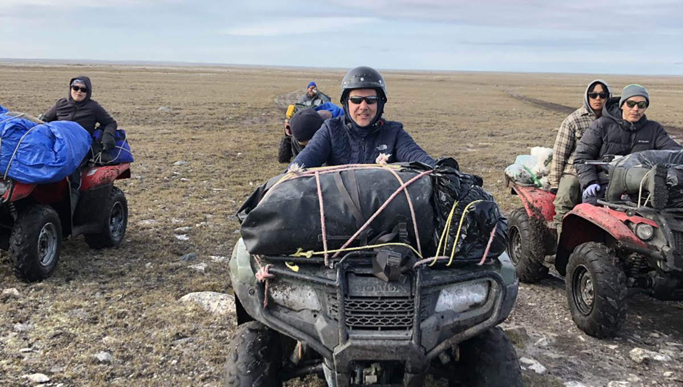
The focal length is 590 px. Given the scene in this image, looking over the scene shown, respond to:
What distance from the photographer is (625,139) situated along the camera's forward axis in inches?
215

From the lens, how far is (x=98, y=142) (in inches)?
273

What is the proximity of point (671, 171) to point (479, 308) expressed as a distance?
7.83 feet

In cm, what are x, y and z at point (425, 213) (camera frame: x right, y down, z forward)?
(41, 10, 291)

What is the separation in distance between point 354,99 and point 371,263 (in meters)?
1.60

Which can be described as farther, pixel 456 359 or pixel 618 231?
pixel 618 231

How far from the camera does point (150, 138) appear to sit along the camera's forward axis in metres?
16.2

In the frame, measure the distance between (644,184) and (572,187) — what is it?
53.2 inches

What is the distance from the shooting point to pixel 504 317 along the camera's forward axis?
281 cm

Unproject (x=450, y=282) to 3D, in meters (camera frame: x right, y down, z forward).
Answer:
(0.50, 0.41, 2.74)

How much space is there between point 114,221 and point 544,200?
4.86 metres

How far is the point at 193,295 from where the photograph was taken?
5270mm

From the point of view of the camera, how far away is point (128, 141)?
15.3 m

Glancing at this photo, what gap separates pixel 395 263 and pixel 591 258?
267cm

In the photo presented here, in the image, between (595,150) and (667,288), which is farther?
(595,150)

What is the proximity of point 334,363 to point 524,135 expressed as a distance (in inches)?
738

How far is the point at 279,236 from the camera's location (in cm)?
284

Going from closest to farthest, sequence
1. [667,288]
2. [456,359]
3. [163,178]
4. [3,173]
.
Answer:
[456,359] → [667,288] → [3,173] → [163,178]

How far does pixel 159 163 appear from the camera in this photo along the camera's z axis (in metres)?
12.2

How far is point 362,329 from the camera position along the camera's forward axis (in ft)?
8.67

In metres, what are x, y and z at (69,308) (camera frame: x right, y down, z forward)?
(-2.27, 0.96, 4.96)

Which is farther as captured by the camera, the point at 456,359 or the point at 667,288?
the point at 667,288

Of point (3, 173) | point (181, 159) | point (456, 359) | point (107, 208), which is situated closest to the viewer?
point (456, 359)
